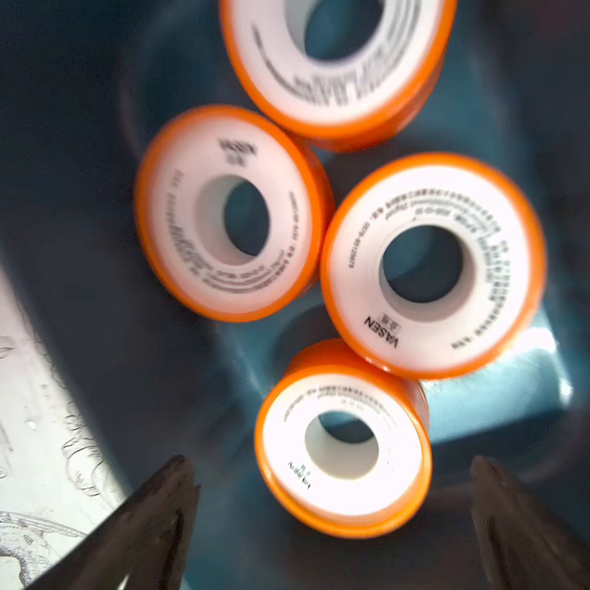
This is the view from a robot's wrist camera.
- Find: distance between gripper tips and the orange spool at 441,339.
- 5.3 centimeters
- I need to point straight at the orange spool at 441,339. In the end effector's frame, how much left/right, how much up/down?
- 3.6 centimeters to the right, 2.2 centimeters up
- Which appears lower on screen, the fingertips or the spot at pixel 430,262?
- the fingertips
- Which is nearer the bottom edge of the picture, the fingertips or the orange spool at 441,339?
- the fingertips
